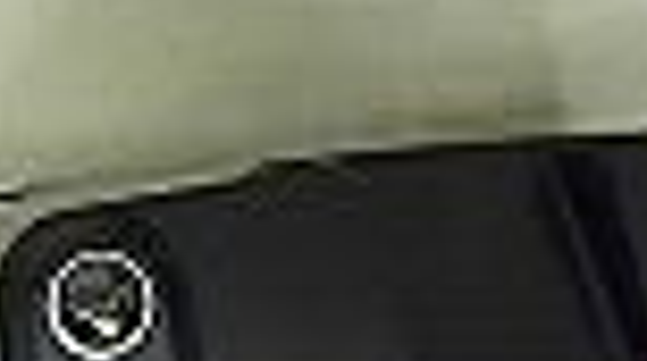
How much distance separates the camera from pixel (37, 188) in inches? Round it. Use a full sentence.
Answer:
The camera is separated from pixel (37, 188) by 25 in.
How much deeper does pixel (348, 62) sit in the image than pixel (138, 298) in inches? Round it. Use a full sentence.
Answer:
Seen from the camera, pixel (348, 62) lies further off than pixel (138, 298) by about 17 in.
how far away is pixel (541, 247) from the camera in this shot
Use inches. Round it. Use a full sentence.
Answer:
Seen from the camera, pixel (541, 247) lies at a depth of 22 in.
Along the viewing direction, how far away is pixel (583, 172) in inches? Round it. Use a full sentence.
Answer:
In this image, the depth of pixel (583, 172) is roughly 22 in.
